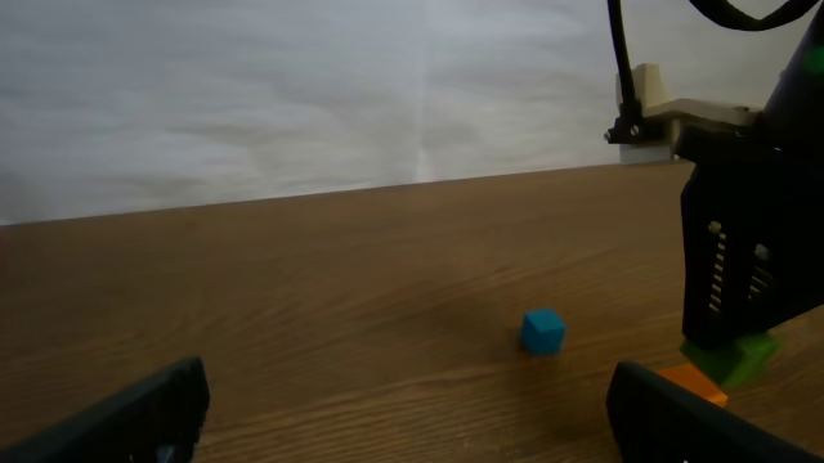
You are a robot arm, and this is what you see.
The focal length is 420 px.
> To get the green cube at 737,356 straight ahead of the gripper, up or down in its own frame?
down
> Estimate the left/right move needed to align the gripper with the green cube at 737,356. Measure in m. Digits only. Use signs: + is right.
0.150
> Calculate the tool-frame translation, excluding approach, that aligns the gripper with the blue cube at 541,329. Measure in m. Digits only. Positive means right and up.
(0.102, -0.153)
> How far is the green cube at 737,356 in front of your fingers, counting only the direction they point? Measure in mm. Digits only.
86
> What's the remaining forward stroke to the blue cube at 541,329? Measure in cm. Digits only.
21.0
